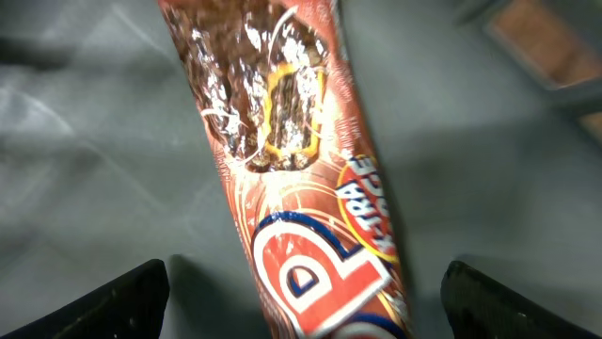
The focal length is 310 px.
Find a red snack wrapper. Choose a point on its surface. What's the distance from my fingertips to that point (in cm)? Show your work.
Where the fingertips would meet: at (299, 278), depth ≈ 9.5 cm
Red snack wrapper: at (260, 46), depth ≈ 8.1 cm
Ahead = object depth - fingertip depth = 8.1 - 9.5 = -1.4 cm
Right of the fingertips ≈ -1.0 cm
Down from the fingertips ≈ -6.7 cm
Distance = √(ahead² + right² + down²) = √((-1.4)² + (-1.0)² + (-6.7)²) = 6.9 cm
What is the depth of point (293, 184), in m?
0.082
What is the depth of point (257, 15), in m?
0.081
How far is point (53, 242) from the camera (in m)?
0.098
